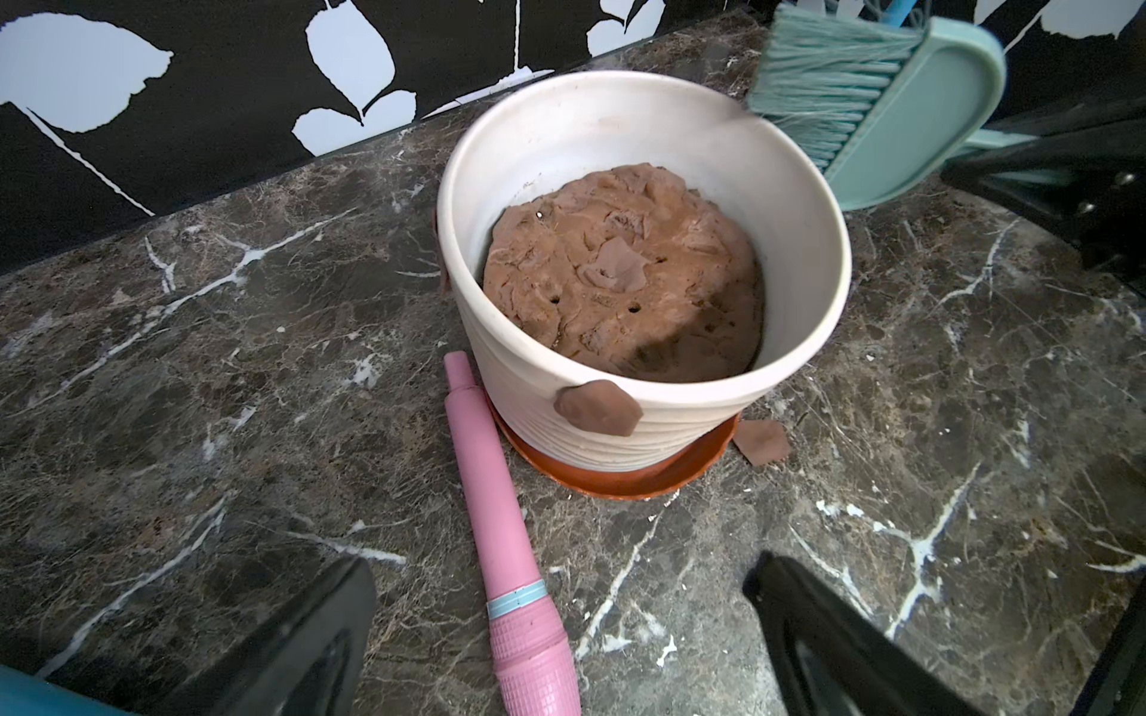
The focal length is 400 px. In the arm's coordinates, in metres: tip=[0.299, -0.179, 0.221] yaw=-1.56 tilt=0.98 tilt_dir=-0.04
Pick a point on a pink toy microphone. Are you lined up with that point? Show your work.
Pink toy microphone: at (527, 630)
Spot straight below the gripper: (544, 582)
Error right in the image: about -0.010 m
Error up in the image: about -0.022 m
Image right, in the arm's axes = (cos(yaw), sin(yaw)) = (cos(-1.56), sin(-1.56)) = (0.011, -1.000)
Image up, in the arm's axes = (-sin(yaw), cos(yaw)) = (1.000, 0.011)
Move = error right * image right + error up * image up = -0.010 * (0.011, -1.000) + (-0.022) * (1.000, 0.011) = (-0.022, 0.010) m
Target = tip + move = (0.299, -0.179) + (-0.022, 0.010) = (0.277, -0.169) m
Distance to move = sqrt((-0.022)^2 + 0.010^2) = 0.024 m
Lined up (within 0.02 m)? 0.024 >= 0.02, so no
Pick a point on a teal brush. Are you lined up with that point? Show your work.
Teal brush: at (881, 95)
Spot straight below the gripper: (544, 582)
Error right in the image: about 0.161 m
Error up in the image: about 0.197 m
Image right, in the arm's axes = (cos(yaw), sin(yaw)) = (cos(-1.56), sin(-1.56)) = (0.011, -1.000)
Image up, in the arm's axes = (-sin(yaw), cos(yaw)) = (1.000, 0.011)
Move = error right * image right + error up * image up = 0.161 * (0.011, -1.000) + 0.197 * (1.000, 0.011) = (0.199, -0.159) m
Target = tip + move = (0.299, -0.179) + (0.199, -0.159) = (0.498, -0.338) m
Distance to move = sqrt(0.199^2 + (-0.159)^2) = 0.255 m
Lined up (within 0.02 m)? 0.255 >= 0.02, so no
